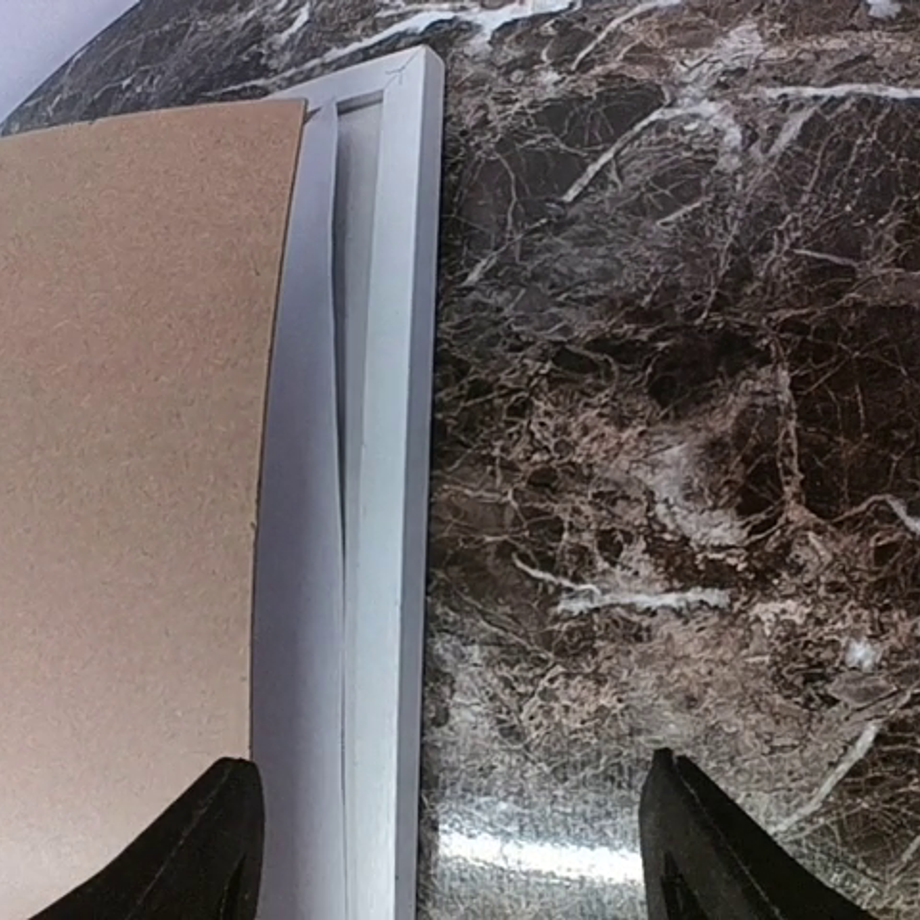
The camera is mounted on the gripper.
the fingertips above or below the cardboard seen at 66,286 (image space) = Below
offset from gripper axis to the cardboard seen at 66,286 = Left: 112 millimetres, then up: 63 millimetres
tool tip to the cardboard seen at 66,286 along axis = 106 millimetres
